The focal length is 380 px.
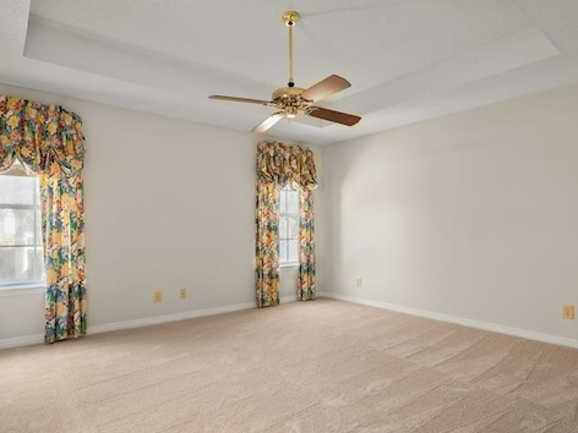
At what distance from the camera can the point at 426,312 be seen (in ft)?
15.6

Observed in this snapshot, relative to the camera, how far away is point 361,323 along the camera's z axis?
14.6 ft

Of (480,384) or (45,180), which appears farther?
(45,180)

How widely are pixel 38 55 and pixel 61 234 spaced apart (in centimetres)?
167

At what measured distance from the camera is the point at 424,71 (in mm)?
3840

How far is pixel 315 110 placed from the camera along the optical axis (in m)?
2.88

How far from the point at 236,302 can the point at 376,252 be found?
2.10m

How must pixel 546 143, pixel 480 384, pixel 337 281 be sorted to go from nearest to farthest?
pixel 480 384
pixel 546 143
pixel 337 281

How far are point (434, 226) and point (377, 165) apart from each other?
1224 millimetres

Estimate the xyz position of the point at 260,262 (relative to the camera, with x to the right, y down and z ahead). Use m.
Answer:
(-0.41, 0.66, 5.30)

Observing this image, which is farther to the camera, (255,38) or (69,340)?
(69,340)

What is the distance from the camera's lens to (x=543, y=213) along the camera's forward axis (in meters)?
3.86

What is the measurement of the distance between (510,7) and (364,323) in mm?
3294

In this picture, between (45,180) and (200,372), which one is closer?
(200,372)

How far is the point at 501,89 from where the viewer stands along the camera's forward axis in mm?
3872

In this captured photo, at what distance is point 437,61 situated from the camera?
3596mm

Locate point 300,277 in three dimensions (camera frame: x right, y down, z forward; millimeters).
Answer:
(175, 950, 5823)

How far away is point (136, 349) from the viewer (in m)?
3.49

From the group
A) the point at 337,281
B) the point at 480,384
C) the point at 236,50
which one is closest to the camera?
the point at 480,384

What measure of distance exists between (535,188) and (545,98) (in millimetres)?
904

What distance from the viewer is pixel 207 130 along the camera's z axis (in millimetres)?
4935

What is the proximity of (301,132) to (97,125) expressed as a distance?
2.61 m

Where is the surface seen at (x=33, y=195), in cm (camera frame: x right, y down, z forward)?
(-262, -21, 381)
